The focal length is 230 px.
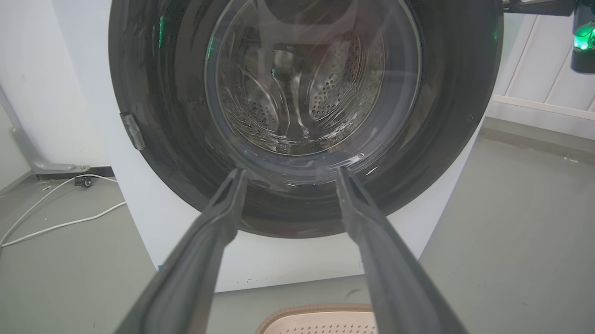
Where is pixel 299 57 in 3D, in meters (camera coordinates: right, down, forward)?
(0.004, -0.156, 0.347)

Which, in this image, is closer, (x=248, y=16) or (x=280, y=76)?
(x=248, y=16)

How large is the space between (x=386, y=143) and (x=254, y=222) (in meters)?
0.263

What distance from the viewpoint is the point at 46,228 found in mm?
719

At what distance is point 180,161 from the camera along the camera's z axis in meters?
0.315

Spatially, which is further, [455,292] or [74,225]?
[74,225]

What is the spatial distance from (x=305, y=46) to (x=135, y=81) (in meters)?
0.227

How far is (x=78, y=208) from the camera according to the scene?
31.75 inches

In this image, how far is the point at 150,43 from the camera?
0.248m

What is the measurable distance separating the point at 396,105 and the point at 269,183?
0.807 ft

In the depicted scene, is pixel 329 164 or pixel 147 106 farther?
pixel 329 164

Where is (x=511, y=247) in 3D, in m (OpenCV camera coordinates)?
(0.675, 0.274, 0.689)

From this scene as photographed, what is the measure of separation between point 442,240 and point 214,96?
30.77 inches

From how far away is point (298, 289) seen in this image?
558 millimetres

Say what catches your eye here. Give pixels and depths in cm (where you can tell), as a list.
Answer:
- white cable (57,227)
- door (154,116): 28.2 cm

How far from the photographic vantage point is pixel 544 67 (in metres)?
1.283

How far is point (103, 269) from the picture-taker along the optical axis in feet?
1.978

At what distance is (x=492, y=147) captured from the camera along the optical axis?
128.5 cm
